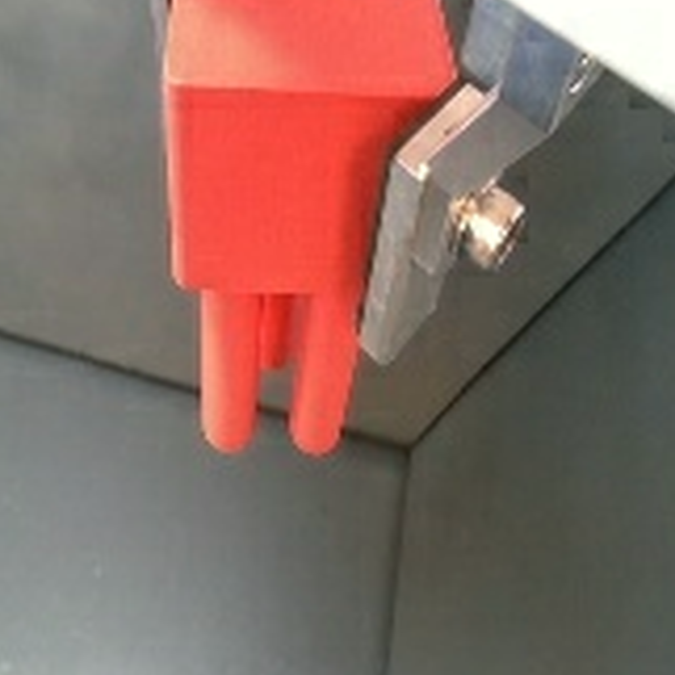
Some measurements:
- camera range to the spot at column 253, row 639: 307 millimetres
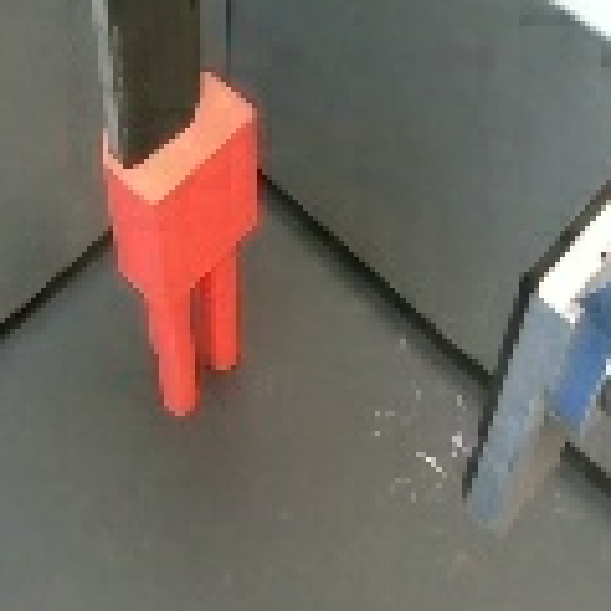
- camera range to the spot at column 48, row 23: 384 millimetres
